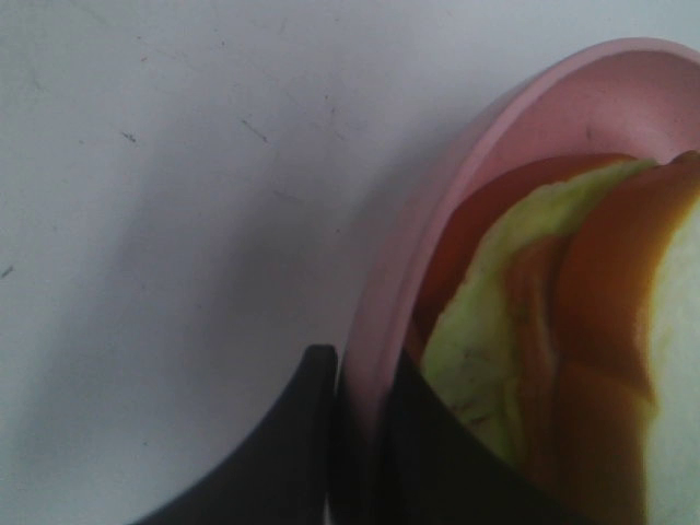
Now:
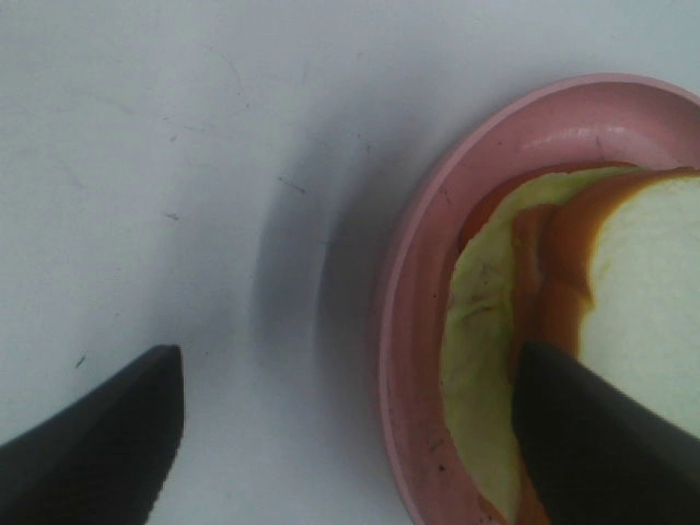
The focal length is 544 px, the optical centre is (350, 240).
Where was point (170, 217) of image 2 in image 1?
[126, 136]
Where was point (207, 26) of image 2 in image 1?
out of view
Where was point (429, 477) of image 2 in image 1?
hidden
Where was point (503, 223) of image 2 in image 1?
moved
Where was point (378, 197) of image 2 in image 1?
[337, 160]
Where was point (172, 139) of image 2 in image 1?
[141, 59]
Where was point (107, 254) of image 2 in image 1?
[55, 160]
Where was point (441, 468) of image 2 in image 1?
hidden
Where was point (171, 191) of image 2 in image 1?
[131, 111]
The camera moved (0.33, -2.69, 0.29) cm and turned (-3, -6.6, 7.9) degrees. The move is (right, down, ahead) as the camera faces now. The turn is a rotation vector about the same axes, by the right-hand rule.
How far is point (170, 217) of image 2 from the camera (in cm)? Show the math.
Match in image 1: (126, 136)
Lens distortion: small
With the camera's turn undone = (126, 136) rotated by (3, 6.6, -7.9) degrees = (181, 138)
Shift in y = 138 - 217 = -79 px
Pixels from centre = 138 - 240 = -102 px
Depth = (focal length · move down - pixels from centre · move ahead) / shift = (544 · (-2.69) - (-102) · 0.29) / (-79) = (-1463.36 - (-29.58)) / (-79) = -1433.78 / (-79) = 18.1 cm
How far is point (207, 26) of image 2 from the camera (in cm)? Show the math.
Match in image 1: out of view, so can't triangulate
Depth by eye ≈ 18.6 cm
